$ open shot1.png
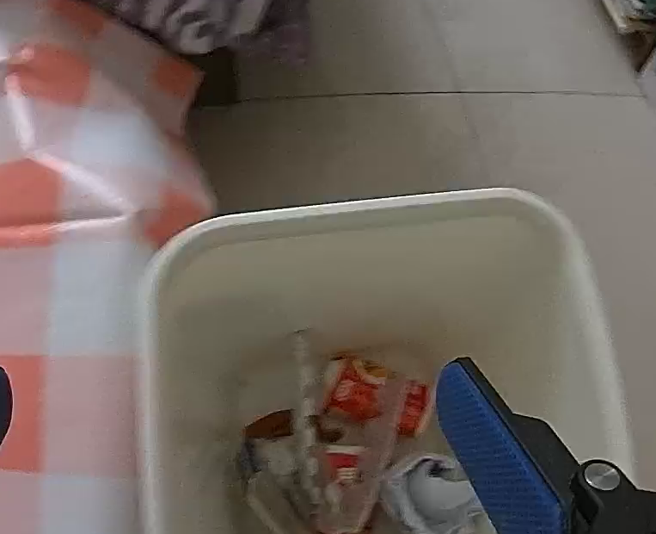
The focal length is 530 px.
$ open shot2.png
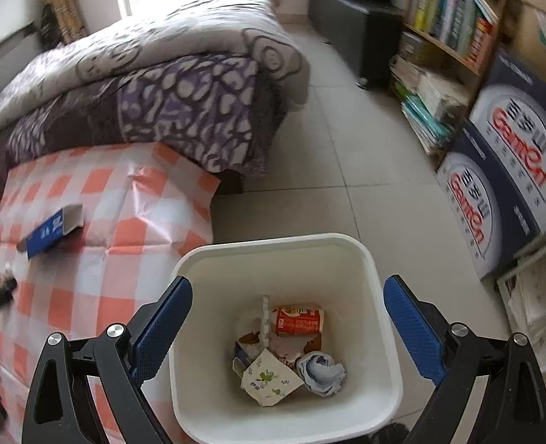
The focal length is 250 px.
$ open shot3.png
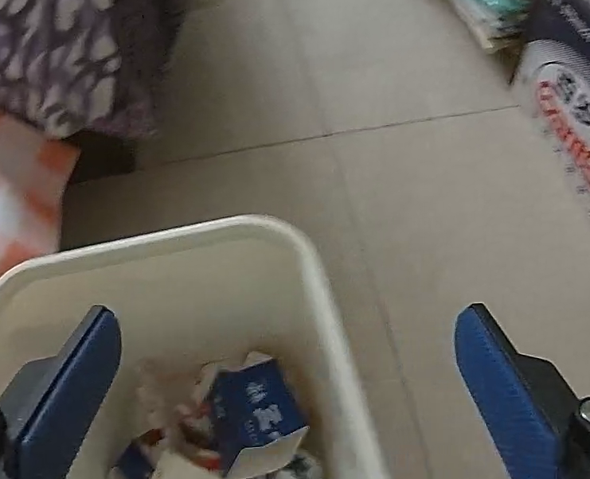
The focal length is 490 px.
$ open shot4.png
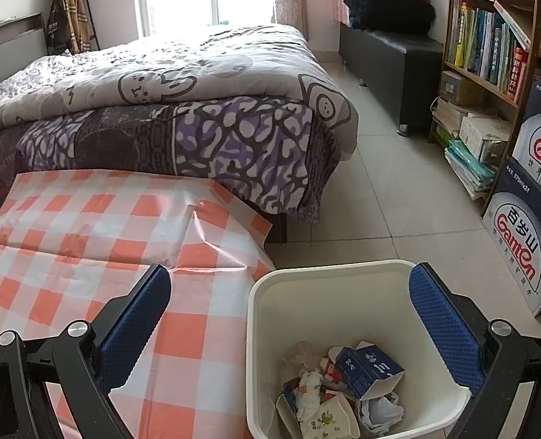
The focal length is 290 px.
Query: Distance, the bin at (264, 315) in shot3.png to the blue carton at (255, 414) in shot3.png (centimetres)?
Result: Estimated: 9.2 centimetres.
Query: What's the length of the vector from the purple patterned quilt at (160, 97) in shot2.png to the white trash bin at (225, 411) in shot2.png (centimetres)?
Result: I get 51.5 centimetres.
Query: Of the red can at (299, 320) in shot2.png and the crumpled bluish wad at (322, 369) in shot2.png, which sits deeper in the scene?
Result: I'd go with the red can.
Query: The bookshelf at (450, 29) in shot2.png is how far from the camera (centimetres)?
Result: It's 45.3 centimetres away.
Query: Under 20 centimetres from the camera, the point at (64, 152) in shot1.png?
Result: No
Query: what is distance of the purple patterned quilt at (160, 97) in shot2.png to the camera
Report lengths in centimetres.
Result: I'd estimate 37.9 centimetres.
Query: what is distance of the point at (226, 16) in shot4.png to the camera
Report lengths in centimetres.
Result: Maybe 208.1 centimetres.
